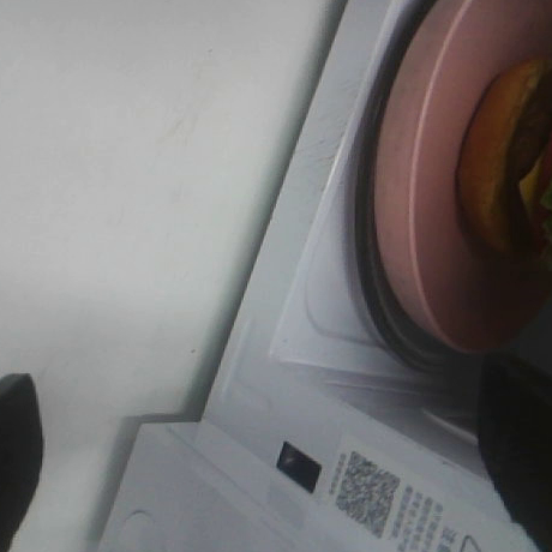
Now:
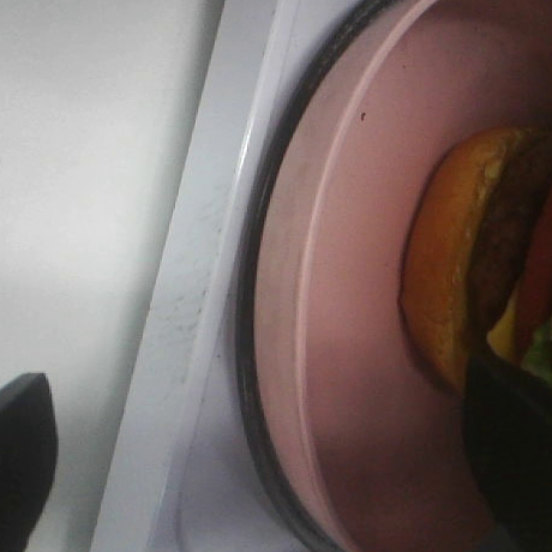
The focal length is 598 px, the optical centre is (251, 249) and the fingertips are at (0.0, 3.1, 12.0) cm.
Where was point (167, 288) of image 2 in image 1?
[311, 135]
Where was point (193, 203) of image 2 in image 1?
[334, 80]
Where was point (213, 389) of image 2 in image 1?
[337, 204]
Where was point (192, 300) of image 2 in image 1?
[330, 142]
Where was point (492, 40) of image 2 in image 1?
out of view
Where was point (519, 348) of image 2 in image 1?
[539, 192]
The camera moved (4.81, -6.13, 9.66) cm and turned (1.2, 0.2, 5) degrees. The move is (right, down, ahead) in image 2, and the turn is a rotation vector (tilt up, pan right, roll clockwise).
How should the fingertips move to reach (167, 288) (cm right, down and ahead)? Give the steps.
Match in image 1: (311, 135)
Lens distortion: small
Corrected for the turn = (311, 135) rotated by (-1.2, -0.2, -5) degrees = (299, 143)
Parallax in y = 143 − 288 = -145 px
Pixels from centre = 143 − 249 = -106 px
Depth = (focal length × move down − pixels from centre × move ahead) / parallax = (598 × (-6.13) − (-106) × 9.66) / (-145) = (-3665.74 − (-1023.96)) / (-145) = -2641.78 / (-145) = 18.2 cm
Right of the camera = (x − centre x) × depth / focal length = (167 − 251) × 18.2 / 598 = -2.6 cm
Down from the camera = (y − centre y) × depth / focal length = (288 − 249) × 18.2 / 598 = 1.2 cm
From the fingertips = (right, down, depth) − fingertips = (-2.6, 1.2, 18.2) − (0.0, 3.1, 12.0) = (-2.6, -1.9, 6.2) cm
Between the fingers? no
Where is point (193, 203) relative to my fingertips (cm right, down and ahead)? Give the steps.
Match in image 1: (334, 80)
Lens distortion: small
Corrected for the turn = (334, 80) rotated by (-1.2, -0.2, -5) degrees = (317, 87)
Parallax in x = 317 − 193 = 124 px
Pixels from centre = 317 − 251 = 66 px
Depth = (focal length × move right − pixels from centre × move ahead) / parallax = (598 × 4.81 − 66 × 9.66) / 124 = (2876.38 − 637.56) / 124 = 2238.82 / 124 = 18.1 cm
Right of the camera = (x − centre x) × depth / focal length = (193 − 251) × 18.1 / 598 = -1.8 cm
Down from the camera = (y − centre y) × depth / focal length = (203 − 249) × 18.1 / 598 = -1.4 cm
From the fingertips = (right, down, depth) − fingertips = (-1.8, -1.4, 18.1) − (0.0, 3.1, 12.0) = (-1.8, -4.5, 6.1) cm
Between the fingers? no
